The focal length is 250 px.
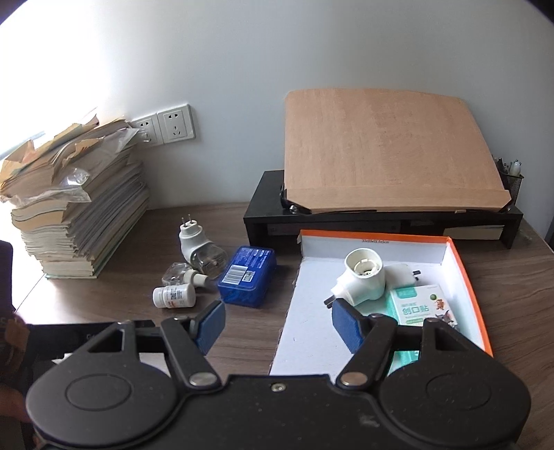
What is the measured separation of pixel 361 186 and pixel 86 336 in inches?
14.09

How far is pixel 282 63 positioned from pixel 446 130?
0.34m

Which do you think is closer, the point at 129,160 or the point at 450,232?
the point at 450,232

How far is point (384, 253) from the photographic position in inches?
14.34

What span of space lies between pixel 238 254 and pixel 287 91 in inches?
13.48

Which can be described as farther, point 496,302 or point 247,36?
point 247,36

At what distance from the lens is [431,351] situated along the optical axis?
0.204 ft

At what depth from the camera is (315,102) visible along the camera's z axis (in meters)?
0.43

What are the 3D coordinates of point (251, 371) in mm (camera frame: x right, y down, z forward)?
(-29, 142, 259)

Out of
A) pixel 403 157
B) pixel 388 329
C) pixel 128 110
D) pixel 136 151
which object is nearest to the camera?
pixel 388 329

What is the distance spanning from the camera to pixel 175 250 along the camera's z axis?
0.47 meters

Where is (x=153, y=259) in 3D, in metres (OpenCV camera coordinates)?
(-0.239, 0.031, 0.457)

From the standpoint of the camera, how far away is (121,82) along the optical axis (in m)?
0.46

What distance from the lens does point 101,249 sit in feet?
1.44

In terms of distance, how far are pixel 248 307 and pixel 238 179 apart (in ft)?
1.13

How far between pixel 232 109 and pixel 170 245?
0.31 m

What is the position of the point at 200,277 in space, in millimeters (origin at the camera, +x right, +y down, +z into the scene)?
(-113, 51, 363)

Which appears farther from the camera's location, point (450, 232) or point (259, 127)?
point (259, 127)

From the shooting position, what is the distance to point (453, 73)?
14.36 inches

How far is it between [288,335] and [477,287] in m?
0.29

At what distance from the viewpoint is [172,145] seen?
0.56 meters

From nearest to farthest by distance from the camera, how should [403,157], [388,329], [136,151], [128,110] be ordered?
[388,329], [403,157], [128,110], [136,151]

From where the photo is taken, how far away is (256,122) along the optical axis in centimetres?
50.5
